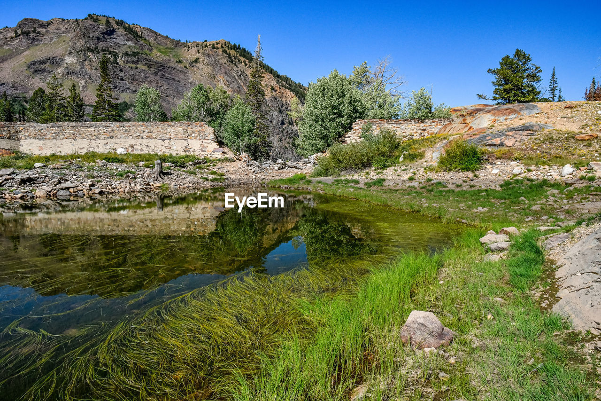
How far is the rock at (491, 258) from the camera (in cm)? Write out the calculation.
Opposite edges: (483, 257), (500, 257)
Actual size ~ 36.1 cm
Apparent size = 500 - 483 = 17 px
Focal length ~ 260 px
Depth = focal length * actual size / apparent size = 260 * 36.1 / 17 = 552.1 cm
